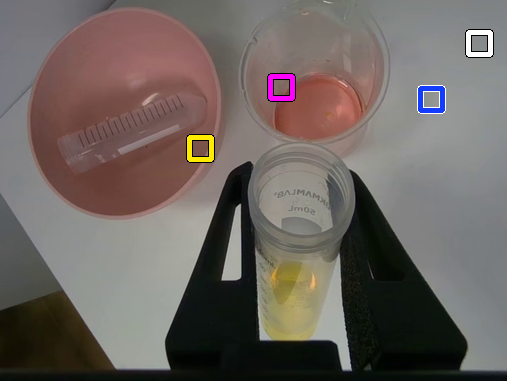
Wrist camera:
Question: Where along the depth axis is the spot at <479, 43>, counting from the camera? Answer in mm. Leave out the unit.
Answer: 258

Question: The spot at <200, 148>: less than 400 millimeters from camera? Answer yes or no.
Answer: Yes

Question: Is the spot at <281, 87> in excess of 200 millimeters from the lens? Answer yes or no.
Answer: Yes

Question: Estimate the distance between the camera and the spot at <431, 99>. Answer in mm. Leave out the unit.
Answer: 265

